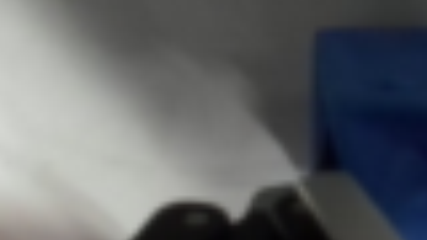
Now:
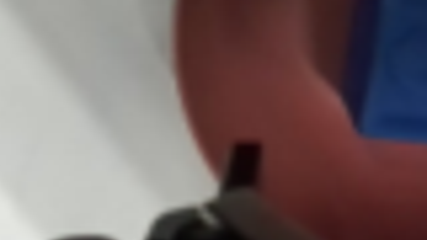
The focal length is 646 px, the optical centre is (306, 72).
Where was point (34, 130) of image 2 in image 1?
out of view
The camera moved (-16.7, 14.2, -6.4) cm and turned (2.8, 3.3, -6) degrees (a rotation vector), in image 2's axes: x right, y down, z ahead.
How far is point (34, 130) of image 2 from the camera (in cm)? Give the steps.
Match in image 1: out of view, so can't triangulate
Depth ≈ 26.9 cm
